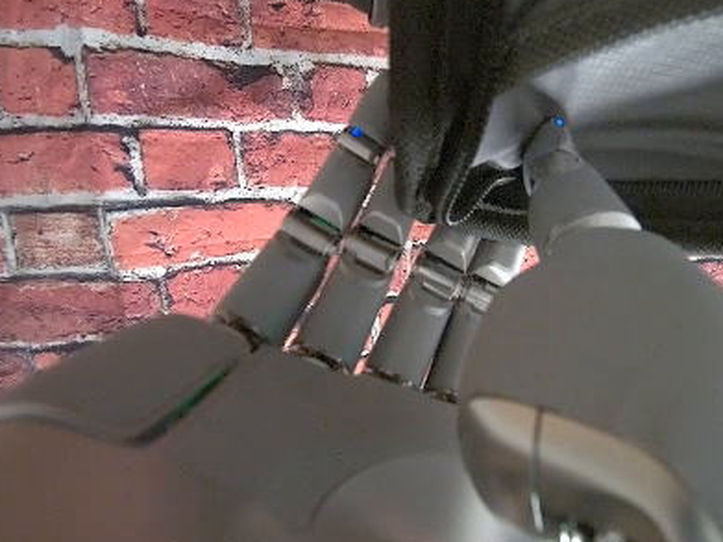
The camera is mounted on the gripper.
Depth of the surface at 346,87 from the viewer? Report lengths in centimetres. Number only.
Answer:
50.3
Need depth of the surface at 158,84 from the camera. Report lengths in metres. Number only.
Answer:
0.462
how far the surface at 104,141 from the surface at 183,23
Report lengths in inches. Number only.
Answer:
5.4
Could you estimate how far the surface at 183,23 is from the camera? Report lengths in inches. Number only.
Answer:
18.3
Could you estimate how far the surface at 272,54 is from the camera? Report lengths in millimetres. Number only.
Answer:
485
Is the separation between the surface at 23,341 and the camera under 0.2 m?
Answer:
Nope
